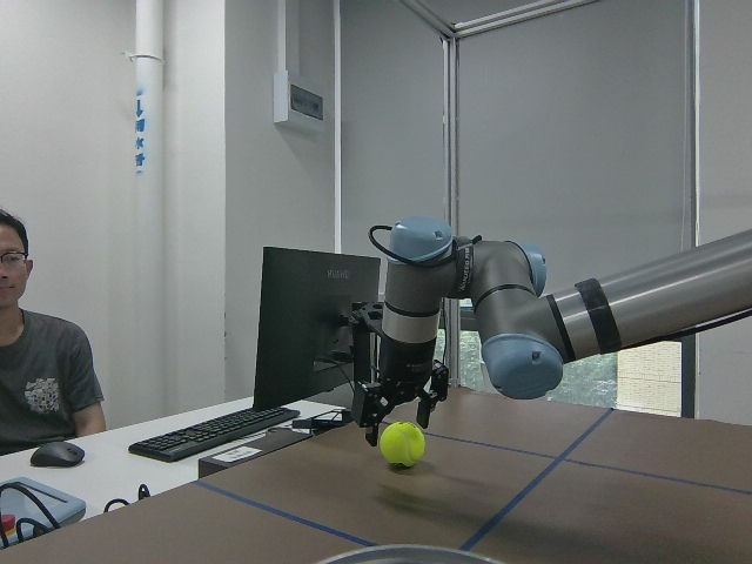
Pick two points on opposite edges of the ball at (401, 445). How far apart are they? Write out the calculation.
True span ≈ 6.3 cm
Opposite edges: (401, 422), (401, 465)
Span in pixels = 465 - 422 = 43 px
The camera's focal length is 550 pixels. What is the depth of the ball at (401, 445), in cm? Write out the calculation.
Depth = focal length × true span / span in pixels = 550 × 6.3 / 43 = 80.6 cm
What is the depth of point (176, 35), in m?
2.484
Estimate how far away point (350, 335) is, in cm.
131.5
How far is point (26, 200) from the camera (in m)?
2.167
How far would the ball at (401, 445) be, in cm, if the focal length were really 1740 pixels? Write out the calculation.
Depth = focal length × true span / span in pixels = 1740 × 6.3 / 43 = 254.9 cm
